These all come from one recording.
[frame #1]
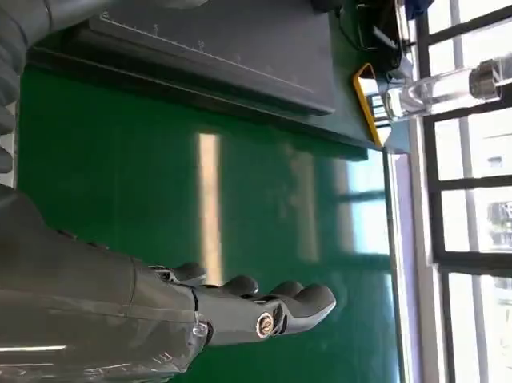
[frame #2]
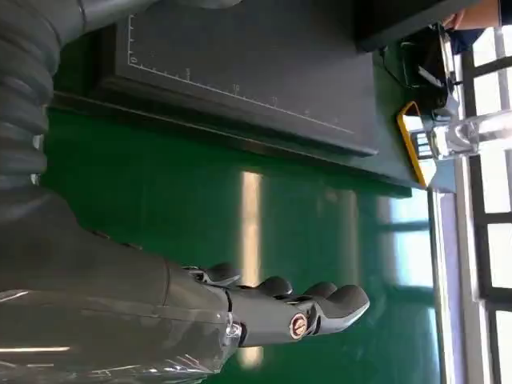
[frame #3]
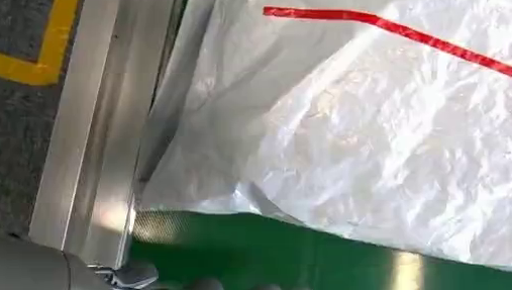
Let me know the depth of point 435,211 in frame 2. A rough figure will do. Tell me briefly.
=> Looks like 76 cm.
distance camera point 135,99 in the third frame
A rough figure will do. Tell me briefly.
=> 23 cm from the camera.
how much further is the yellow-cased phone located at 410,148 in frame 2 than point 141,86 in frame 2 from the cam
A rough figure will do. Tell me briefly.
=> Around 35 cm, I think.
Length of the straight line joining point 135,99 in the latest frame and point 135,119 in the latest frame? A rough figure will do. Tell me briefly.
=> ~1 cm
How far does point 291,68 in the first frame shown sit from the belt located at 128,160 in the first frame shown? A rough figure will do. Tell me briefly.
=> That's roughly 24 cm.
